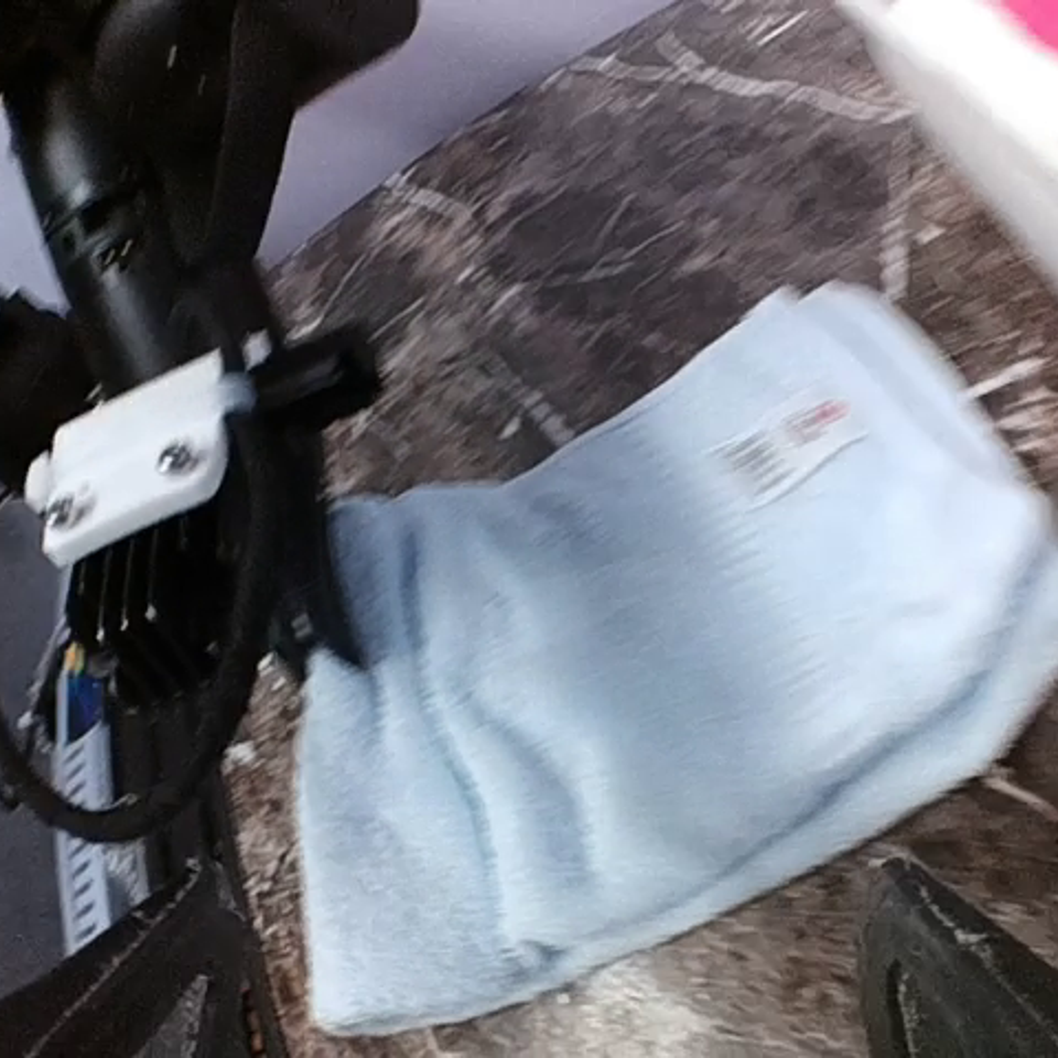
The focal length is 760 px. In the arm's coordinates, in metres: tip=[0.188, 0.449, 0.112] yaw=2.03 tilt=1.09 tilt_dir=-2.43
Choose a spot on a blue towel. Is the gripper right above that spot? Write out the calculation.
Blue towel: at (679, 660)
Spot straight below the gripper: (730, 934)
Gap right in the image ~ -0.004 m
Gap up in the image ~ 0.075 m
Image right, in the arm's axes = (cos(yaw), sin(yaw)) = (cos(2.03), sin(2.03)) = (-0.443, 0.896)
Image up, in the arm's axes = (-sin(yaw), cos(yaw)) = (-0.896, -0.443)
Move = gap right * image right + gap up * image up = -0.004 * (-0.443, 0.896) + 0.075 * (-0.896, -0.443) = (-0.065, -0.037) m
Goal = tip + move = (0.188, 0.449) + (-0.065, -0.037) = (0.123, 0.412) m
Distance to move = sqrt((-0.065)**2 + (-0.037)**2) = 0.075 m
Lined up (within 0.02 m)? 0.075 >= 0.02, so no
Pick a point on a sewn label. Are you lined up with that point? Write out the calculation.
Sewn label: at (776, 457)
Spot straight below the gripper: (730, 934)
Gap right in the image ~ 0.034 m
Gap up in the image ~ 0.134 m
Image right, in the arm's axes = (cos(yaw), sin(yaw)) = (cos(2.03), sin(2.03)) = (-0.443, 0.896)
Image up, in the arm's axes = (-sin(yaw), cos(yaw)) = (-0.896, -0.443)
Move = gap right * image right + gap up * image up = 0.034 * (-0.443, 0.896) + 0.134 * (-0.896, -0.443) = (-0.135, -0.029) m
Goal = tip + move = (0.188, 0.449) + (-0.135, -0.029) = (0.053, 0.420) m
Distance to move = sqrt((-0.135)**2 + (-0.029)**2) = 0.138 m
Lined up (within 0.02 m)? 0.138 >= 0.02, so no
